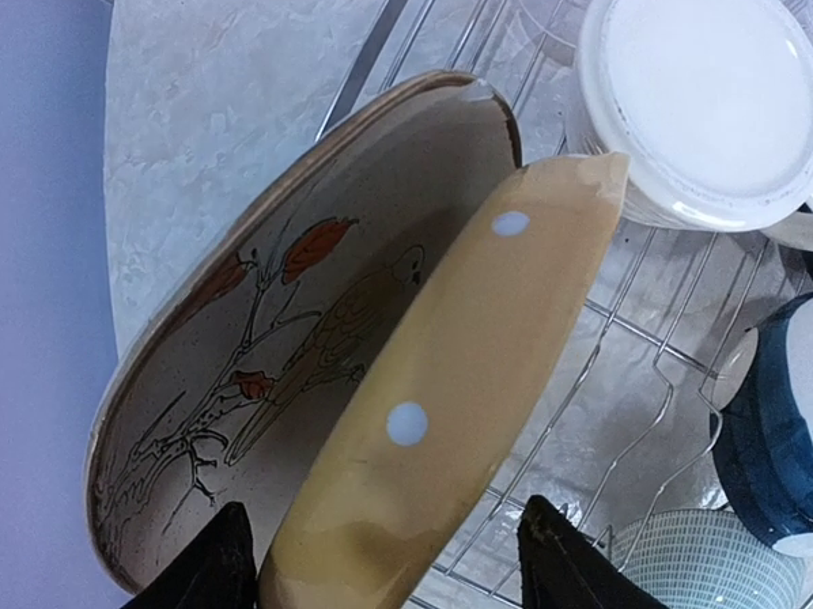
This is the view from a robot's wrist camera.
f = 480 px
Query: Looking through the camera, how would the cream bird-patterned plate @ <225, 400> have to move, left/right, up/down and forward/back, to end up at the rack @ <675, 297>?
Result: 200 mm to the right / 25 mm up / 99 mm forward.
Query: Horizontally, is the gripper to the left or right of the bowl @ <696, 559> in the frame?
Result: Left.
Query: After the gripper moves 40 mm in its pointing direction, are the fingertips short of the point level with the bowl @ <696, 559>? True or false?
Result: False.
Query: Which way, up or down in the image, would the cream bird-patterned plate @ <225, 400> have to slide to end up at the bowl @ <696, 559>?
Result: Down.
